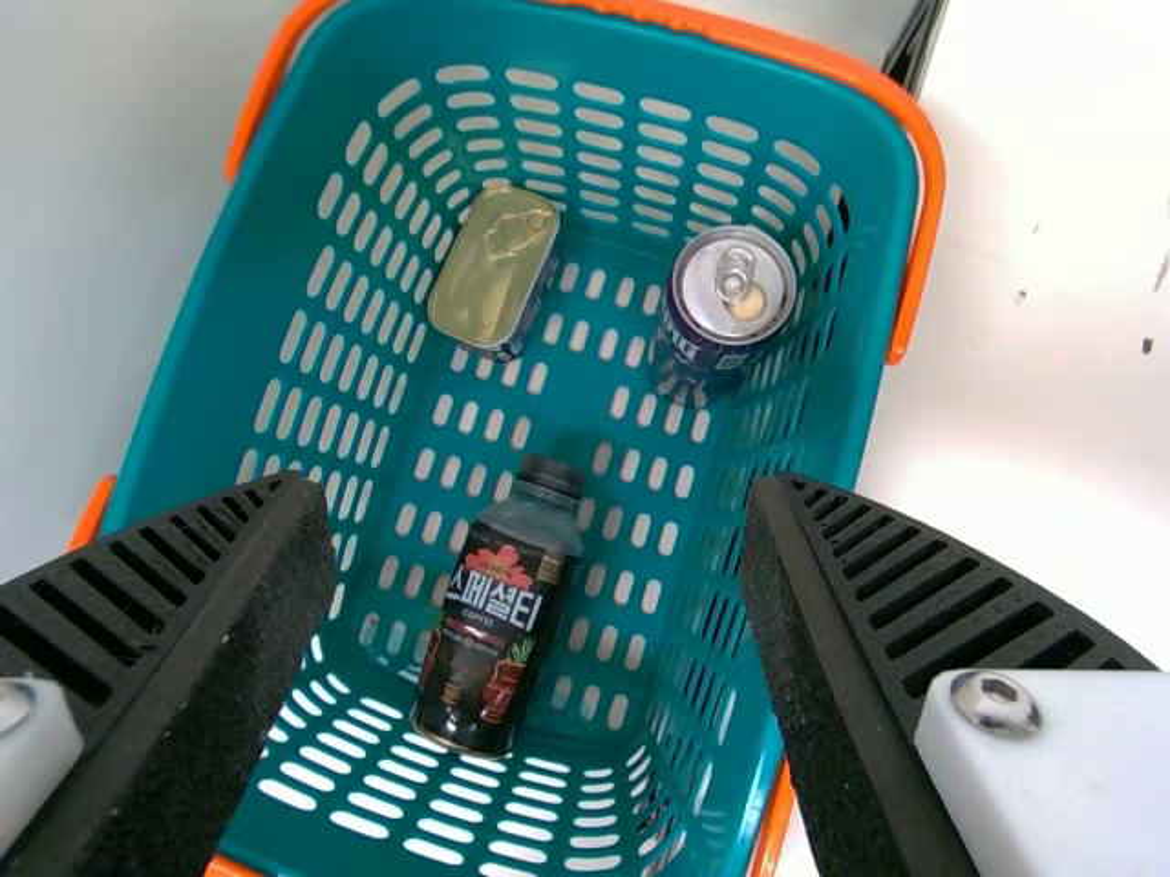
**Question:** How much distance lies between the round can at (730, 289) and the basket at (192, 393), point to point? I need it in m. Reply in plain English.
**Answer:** The 3D distance between the round can at (730, 289) and the basket at (192, 393) comes to 0.226 m.

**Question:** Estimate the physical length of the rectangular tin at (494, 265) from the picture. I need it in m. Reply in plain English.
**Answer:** Measured end to end, the rectangular tin at (494, 265) is approximately 0.104 m.

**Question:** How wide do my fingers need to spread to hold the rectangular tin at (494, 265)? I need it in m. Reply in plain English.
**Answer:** To grasp the rectangular tin at (494, 265), the gripper must open about 0.058 m.

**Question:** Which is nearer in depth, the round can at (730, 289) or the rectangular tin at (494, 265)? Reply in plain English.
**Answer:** Of the round can at (730, 289) and the rectangular tin at (494, 265), the one in front from the camera's view is the round can.

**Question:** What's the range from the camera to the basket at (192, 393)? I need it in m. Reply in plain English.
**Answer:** Relative to the camera, the basket at (192, 393) sits at a depth of 0.278 m.

